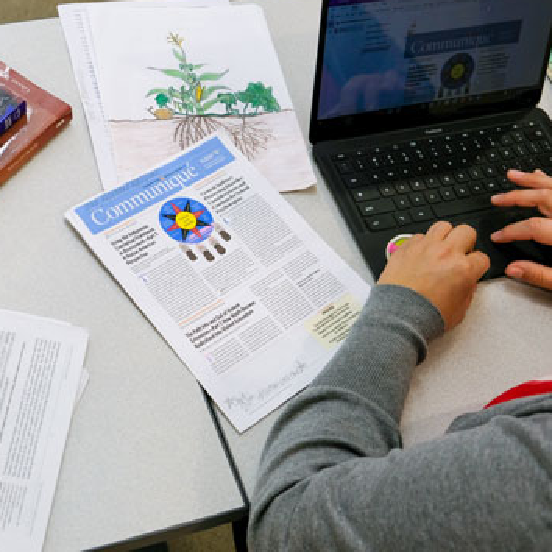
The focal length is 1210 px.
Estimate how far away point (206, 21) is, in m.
1.264
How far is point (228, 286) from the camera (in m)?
1.070
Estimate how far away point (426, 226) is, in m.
1.113
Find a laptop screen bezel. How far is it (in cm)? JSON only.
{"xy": [424, 109], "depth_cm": 117.3}
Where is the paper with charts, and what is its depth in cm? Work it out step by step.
Position in the image: (225, 275)
Edge pixels: (134, 181), (315, 375)
Size in pixels = √((315 - 134)² + (375 - 181)²) = 265 px
True size ≈ 23.6 cm
Distance = focal length × true size / size in pixels = 1210 × 23.6 / 265 = 107.8 cm
